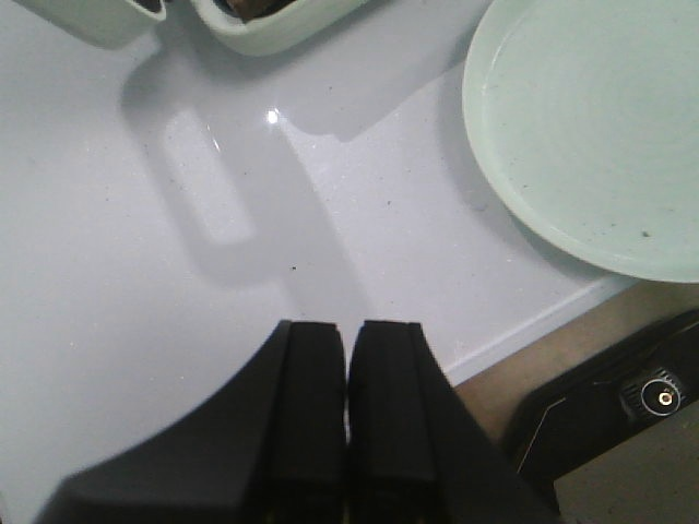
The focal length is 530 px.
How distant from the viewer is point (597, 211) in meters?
0.256

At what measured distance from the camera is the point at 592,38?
0.275m

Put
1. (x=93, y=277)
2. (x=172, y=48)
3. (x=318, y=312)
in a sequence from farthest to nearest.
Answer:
(x=172, y=48), (x=93, y=277), (x=318, y=312)

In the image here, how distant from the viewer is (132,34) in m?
0.224

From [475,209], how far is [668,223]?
0.087 meters

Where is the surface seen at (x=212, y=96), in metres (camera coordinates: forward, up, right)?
(0.324, 0.085, -0.083)

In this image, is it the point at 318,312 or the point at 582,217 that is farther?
the point at 318,312

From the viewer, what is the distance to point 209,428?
0.075m

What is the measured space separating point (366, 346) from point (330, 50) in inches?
9.75

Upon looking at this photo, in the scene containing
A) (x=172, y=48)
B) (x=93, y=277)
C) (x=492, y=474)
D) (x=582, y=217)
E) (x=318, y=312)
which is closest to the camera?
(x=492, y=474)

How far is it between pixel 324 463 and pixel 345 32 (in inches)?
11.18

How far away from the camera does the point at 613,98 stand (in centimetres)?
26.7

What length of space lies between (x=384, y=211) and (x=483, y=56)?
0.312 ft

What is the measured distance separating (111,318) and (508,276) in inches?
8.65

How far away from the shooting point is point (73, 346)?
1.013ft

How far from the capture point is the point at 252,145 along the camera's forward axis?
31.1 centimetres

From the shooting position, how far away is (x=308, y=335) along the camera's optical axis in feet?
0.350

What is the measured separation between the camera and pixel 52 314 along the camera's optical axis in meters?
0.316

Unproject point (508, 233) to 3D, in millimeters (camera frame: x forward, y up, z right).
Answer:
(270, 2, 79)

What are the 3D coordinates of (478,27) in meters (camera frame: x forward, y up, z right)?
(0.276, 0.107, 0.066)

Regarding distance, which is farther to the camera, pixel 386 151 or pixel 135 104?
pixel 135 104

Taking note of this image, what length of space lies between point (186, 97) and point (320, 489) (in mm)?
299

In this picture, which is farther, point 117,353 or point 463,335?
point 117,353
